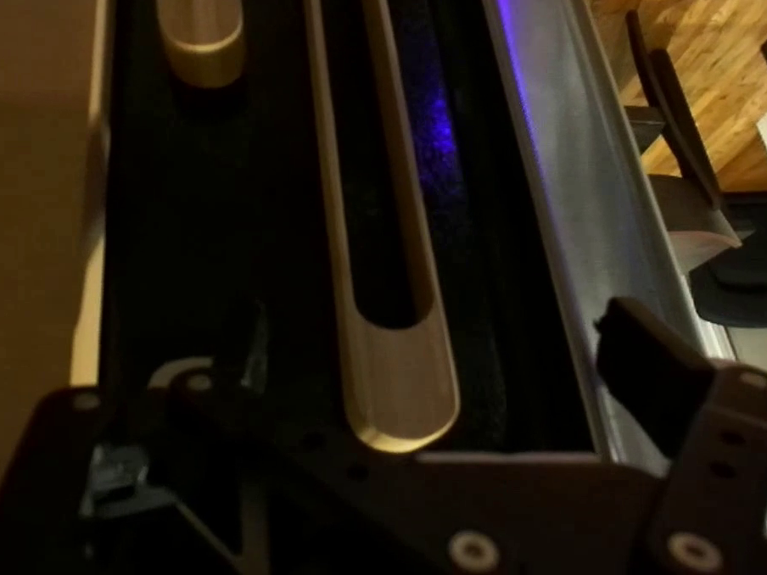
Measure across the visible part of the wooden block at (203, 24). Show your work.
Physical size: about 2.5 cm
Edge pixels: (159, 27), (242, 23)
Apparent size = sqrt((242 - 159)^2 + (27 - 23)^2) = 83 px
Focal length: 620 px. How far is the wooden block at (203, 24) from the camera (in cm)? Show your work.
Depth = focal length * physical size / apparent size = 620 * 2.5 / 83 = 18.7 cm
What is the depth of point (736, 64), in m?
2.605
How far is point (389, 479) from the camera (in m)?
0.082
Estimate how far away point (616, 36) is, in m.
2.349
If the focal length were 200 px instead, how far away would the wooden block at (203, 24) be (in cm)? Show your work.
Depth = focal length * physical size / apparent size = 200 * 2.5 / 83 = 6.0 cm
